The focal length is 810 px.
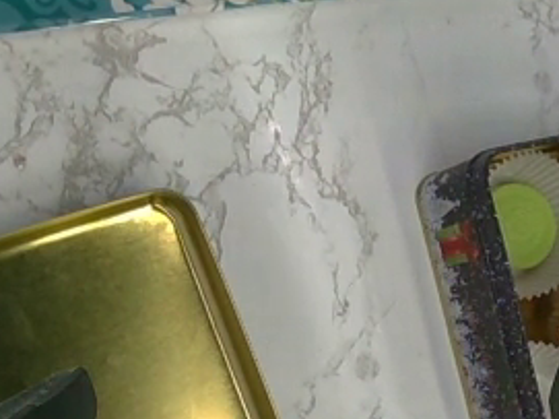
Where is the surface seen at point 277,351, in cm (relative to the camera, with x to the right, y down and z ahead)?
(-0.1, 6.5, 36.2)

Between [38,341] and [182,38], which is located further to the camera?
[182,38]

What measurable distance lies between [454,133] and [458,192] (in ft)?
0.193

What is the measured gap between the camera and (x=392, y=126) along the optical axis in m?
0.407

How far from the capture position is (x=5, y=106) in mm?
336

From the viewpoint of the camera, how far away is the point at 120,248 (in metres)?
0.338

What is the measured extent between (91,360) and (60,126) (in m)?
0.097

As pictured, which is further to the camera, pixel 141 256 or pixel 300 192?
pixel 300 192

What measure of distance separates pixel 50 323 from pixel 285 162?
129 mm

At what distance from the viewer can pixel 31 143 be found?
0.337 m

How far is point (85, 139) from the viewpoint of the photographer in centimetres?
34.6

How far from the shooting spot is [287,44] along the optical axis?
39.2 cm

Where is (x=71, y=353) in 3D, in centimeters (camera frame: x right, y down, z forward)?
(-8.3, 5.8, 32.4)

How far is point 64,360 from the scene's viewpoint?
1.059 ft

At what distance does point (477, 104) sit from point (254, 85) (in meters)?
0.127

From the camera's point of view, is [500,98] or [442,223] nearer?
[442,223]

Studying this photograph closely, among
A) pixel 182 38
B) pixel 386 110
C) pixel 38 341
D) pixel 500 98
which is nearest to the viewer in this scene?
pixel 38 341

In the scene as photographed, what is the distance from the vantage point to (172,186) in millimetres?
357

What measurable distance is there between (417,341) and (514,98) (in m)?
0.148

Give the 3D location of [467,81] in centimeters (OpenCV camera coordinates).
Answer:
(10.0, -6.7, 43.1)

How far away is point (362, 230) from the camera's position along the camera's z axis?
0.391m

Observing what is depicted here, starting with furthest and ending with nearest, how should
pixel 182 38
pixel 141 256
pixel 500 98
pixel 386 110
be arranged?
pixel 500 98 > pixel 386 110 > pixel 182 38 > pixel 141 256

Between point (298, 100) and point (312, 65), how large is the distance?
0.066ft
